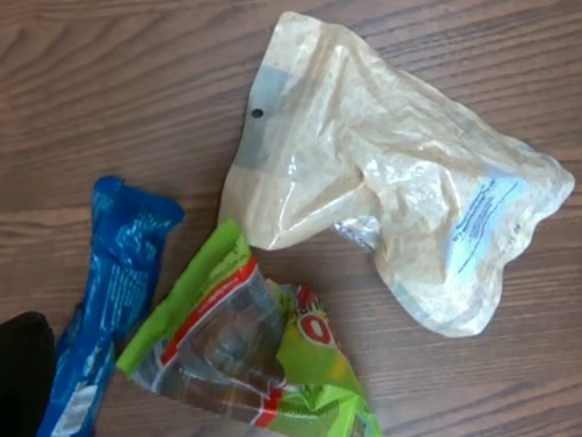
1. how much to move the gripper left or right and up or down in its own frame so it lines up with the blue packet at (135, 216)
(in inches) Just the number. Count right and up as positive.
-4.5, -3.9
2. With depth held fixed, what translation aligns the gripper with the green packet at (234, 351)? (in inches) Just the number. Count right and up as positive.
-1.9, -6.1
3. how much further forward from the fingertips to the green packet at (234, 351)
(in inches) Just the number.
5.8
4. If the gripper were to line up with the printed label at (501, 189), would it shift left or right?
right
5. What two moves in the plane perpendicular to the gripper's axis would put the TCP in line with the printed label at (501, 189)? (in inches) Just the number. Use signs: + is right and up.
4.4, -3.4
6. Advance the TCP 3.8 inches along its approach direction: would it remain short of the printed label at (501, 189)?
yep
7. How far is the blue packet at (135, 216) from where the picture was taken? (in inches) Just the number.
12.6
